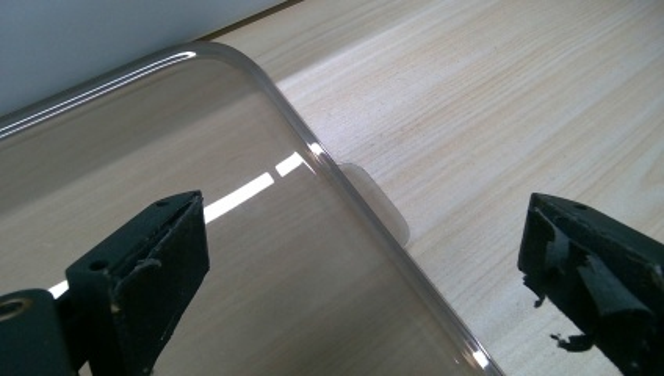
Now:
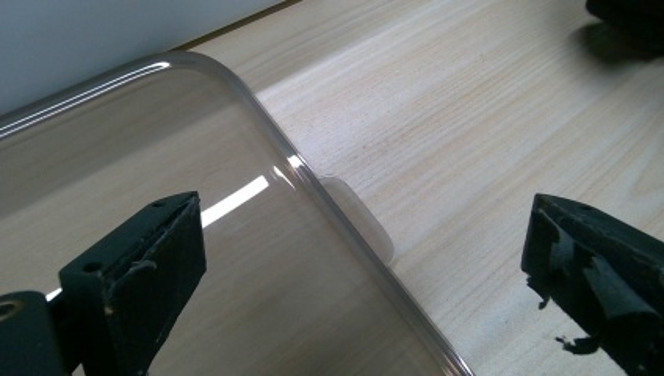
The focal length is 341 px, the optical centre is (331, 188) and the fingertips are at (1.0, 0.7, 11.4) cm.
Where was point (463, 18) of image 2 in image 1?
[478, 11]
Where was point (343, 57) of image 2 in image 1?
[360, 48]
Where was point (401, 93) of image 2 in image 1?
[417, 84]
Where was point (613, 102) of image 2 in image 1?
[626, 94]
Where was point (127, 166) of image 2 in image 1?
[154, 151]
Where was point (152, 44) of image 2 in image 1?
[177, 35]
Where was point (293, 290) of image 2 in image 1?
[313, 269]
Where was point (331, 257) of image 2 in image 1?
[349, 239]
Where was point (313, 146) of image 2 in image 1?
[332, 134]
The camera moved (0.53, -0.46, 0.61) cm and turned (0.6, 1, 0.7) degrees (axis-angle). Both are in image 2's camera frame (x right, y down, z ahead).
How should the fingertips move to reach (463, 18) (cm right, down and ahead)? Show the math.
Match in image 1: (478, 11)
Lens distortion: small
Corrected for the turn = (478, 11) rotated by (-0.6, -1, -0.7) degrees = (468, 15)
Shift in x = 468 - 463 = 5 px, too small to triangulate
Depth by eye ≈ 19.6 cm
Right of the camera = (x - centre x) × depth / focal length = (463 - 331) × 19.6 / 341 = 7.6 cm
Down from the camera = (y - centre y) × depth / focal length = (18 - 188) × 19.6 / 341 = -9.8 cm
From the fingertips = (right, down, depth) - fingertips = (7.6, -9.8, 19.6) - (1.0, 0.7, 11.4) = (6.6, -10.5, 8.2) cm
Would closing now pinch that exact spot? no
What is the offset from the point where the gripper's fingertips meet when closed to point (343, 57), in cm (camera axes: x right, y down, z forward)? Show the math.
Match in image 1: (360, 48)
Lens distortion: small
Corrected for the turn = (360, 48) rotated by (-0.6, -1, -0.7) degrees = (352, 52)
Shift in x = 352 - 343 = 9 px, too small to triangulate
Depth by eye ≈ 17.7 cm
Right of the camera = (x - centre x) × depth / focal length = (343 - 331) × 17.7 / 341 = 0.6 cm
Down from the camera = (y - centre y) × depth / focal length = (57 - 188) × 17.7 / 341 = -6.8 cm
From the fingertips = (right, down, depth) - fingertips = (0.6, -6.8, 17.7) - (1.0, 0.7, 11.4) = (-0.4, -7.5, 6.3) cm
Would closing now pinch that exact spot? no
